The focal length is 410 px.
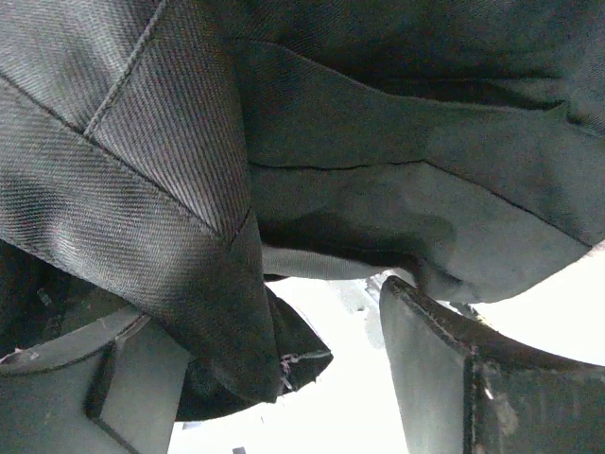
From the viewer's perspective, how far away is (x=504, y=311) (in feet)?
1.016

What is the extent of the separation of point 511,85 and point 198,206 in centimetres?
19.7

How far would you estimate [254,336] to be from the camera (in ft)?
0.409

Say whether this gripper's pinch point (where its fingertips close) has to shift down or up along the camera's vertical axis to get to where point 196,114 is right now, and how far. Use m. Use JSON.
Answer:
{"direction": "up", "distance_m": 0.045}

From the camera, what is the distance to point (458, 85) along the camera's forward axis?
218 millimetres

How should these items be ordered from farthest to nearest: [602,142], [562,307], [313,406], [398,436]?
[313,406]
[398,436]
[562,307]
[602,142]

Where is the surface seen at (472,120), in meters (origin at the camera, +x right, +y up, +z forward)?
(0.093, 0.059, 0.227)

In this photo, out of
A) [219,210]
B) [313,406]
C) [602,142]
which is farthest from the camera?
[313,406]

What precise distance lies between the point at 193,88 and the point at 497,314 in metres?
0.300

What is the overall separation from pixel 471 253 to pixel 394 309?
0.188 meters

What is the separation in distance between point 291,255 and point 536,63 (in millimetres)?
172

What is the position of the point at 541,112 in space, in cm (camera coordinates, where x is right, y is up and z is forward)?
(12.9, 6.2, 22.3)

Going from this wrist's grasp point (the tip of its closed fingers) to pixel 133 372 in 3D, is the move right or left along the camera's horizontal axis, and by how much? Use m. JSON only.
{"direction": "left", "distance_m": 0.031}

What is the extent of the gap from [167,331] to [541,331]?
10.70 inches

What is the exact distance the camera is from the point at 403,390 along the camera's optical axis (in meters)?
0.116

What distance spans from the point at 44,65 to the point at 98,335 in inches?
2.30

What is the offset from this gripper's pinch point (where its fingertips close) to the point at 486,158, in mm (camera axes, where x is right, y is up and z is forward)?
(115, 61, 96)

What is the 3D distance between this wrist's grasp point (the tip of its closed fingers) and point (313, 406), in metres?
0.451

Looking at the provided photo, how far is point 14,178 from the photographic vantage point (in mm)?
91

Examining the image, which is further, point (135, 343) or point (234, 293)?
point (234, 293)

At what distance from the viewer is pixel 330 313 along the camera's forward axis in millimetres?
509

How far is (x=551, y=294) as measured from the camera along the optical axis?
0.918ft

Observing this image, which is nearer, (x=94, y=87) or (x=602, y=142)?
(x=94, y=87)

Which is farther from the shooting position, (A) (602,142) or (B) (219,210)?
(A) (602,142)

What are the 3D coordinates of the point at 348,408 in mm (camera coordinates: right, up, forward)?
(54, -212, 475)

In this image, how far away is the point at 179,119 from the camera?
9.1cm

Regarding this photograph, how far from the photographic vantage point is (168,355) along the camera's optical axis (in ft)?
0.367
